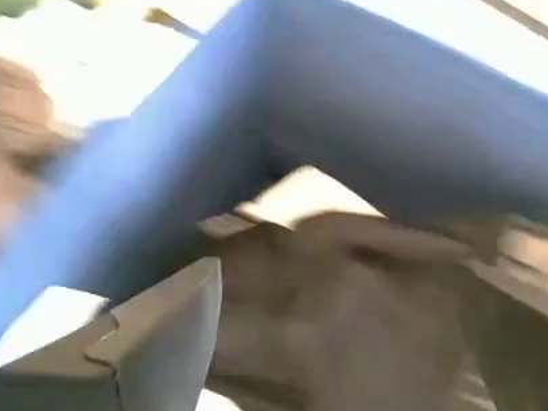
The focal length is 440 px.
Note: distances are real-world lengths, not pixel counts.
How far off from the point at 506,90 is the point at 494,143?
0.112 feet

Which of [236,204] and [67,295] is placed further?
[236,204]

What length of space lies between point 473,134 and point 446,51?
52 mm

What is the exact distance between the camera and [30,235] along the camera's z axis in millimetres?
187

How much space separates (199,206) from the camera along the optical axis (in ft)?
0.962

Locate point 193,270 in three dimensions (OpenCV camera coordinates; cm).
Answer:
(-1.7, 1.4, 9.7)

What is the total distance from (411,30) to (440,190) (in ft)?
0.367

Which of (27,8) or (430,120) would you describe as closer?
(430,120)

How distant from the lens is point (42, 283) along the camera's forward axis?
197mm

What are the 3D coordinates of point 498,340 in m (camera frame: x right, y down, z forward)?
(0.046, 0.028, 0.087)

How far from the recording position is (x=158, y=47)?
0.445m

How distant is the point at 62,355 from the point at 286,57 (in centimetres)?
24.1

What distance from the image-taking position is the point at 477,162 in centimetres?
25.9

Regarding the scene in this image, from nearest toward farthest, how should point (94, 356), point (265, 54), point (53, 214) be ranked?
1. point (94, 356)
2. point (53, 214)
3. point (265, 54)

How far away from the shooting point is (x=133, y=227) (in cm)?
23.7

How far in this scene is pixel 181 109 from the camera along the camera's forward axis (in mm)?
229

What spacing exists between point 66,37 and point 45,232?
305mm

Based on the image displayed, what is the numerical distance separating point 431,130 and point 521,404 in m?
0.206

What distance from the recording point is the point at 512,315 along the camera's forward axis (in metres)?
0.082

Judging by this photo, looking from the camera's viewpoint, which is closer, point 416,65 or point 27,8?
point 416,65

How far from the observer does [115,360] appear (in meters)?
0.061

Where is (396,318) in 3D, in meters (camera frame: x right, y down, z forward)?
(0.061, 0.056, 0.215)

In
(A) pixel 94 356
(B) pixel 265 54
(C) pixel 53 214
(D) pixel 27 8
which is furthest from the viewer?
(D) pixel 27 8
